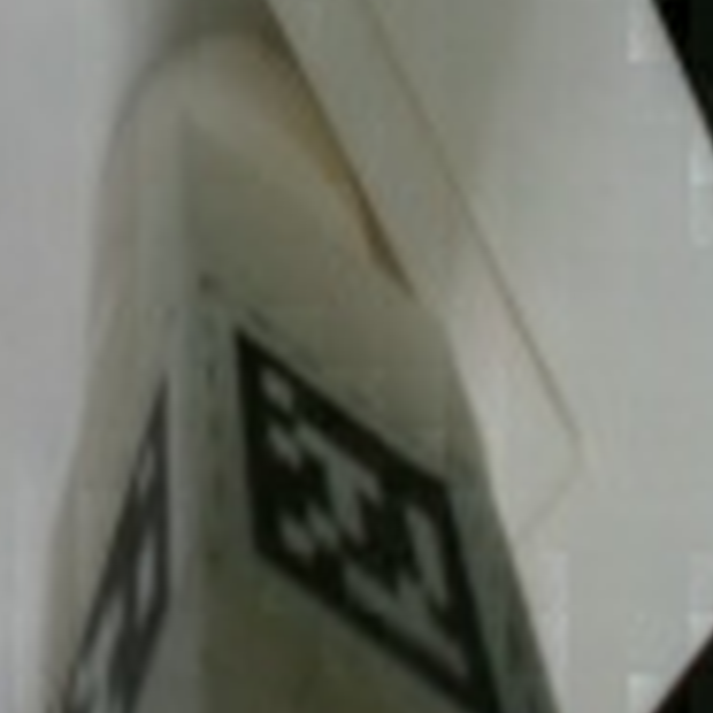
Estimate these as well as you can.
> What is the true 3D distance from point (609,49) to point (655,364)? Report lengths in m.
Estimated: 0.021m.
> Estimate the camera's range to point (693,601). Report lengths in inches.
Around 5.5in.
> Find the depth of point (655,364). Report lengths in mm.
Point (655,364) sits about 132mm away.
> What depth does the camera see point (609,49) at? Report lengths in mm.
Approximately 122mm.
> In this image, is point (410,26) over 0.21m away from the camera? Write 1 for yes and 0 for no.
0
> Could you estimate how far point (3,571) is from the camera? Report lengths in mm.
Roughly 151mm.
